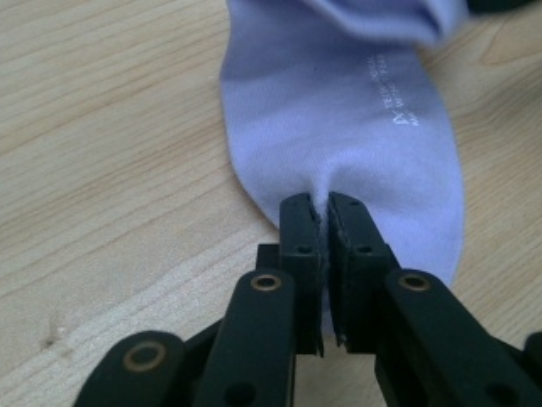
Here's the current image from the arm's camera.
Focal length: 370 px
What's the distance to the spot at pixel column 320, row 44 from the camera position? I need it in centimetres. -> 12.6
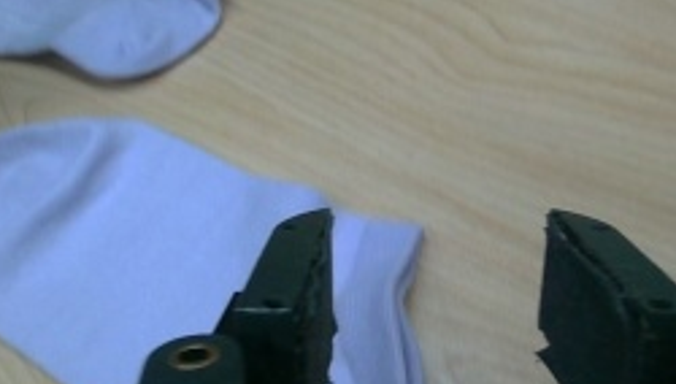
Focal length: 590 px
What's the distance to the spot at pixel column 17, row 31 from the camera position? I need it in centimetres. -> 27.2
